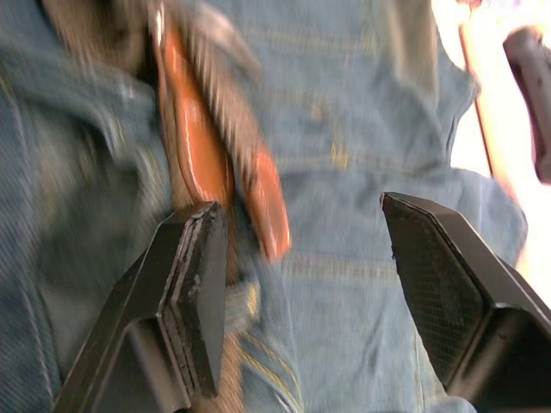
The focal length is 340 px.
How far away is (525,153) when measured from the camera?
1.315ft

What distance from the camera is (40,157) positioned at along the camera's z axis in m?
0.093

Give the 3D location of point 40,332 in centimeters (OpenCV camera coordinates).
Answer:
(-6.0, 3.3, 8.5)

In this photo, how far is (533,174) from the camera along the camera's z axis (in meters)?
0.397

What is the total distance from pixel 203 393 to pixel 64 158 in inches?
2.95

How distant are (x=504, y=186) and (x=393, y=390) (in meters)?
0.310

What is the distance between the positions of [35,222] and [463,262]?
4.09 inches

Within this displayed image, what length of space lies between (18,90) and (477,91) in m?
0.408

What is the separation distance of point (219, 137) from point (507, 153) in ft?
1.375

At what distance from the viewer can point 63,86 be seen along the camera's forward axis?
0.309 feet

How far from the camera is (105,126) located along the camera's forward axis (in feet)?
0.319

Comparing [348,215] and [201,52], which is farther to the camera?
[348,215]

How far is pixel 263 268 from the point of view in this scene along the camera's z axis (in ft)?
0.396

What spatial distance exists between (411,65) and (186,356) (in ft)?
0.863

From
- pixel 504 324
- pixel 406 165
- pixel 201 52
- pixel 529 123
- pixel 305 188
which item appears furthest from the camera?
pixel 529 123

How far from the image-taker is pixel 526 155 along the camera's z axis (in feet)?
1.313

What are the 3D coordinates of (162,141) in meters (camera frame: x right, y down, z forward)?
(-0.035, -0.019, 0.103)

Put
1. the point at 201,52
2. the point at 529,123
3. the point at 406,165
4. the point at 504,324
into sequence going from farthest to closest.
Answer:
the point at 529,123 > the point at 406,165 > the point at 201,52 > the point at 504,324

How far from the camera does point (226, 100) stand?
0.110 meters

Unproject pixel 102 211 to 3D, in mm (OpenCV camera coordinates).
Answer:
(-51, 3, 98)

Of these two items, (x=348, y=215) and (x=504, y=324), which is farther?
(x=348, y=215)

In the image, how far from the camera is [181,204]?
3.99 inches

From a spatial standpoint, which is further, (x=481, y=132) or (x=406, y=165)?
(x=481, y=132)
